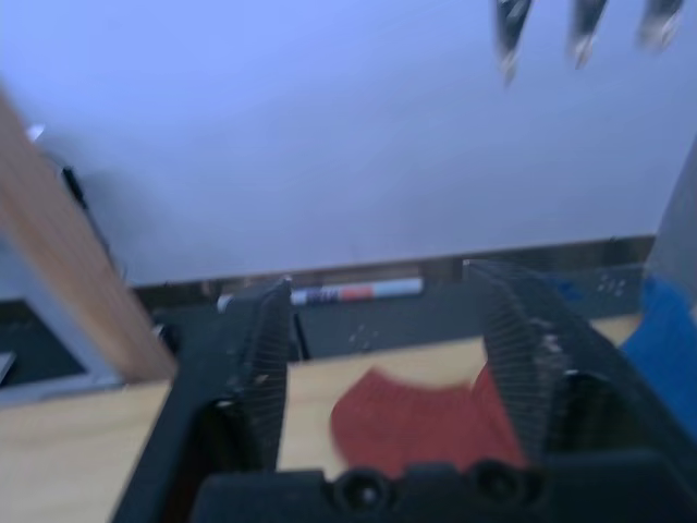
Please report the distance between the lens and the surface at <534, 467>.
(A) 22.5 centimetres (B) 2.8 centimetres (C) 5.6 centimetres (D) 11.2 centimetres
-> (C) 5.6 centimetres
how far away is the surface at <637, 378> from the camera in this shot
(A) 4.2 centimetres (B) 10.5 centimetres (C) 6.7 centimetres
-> (C) 6.7 centimetres
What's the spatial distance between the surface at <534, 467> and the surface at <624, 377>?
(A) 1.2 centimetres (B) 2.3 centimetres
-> (B) 2.3 centimetres
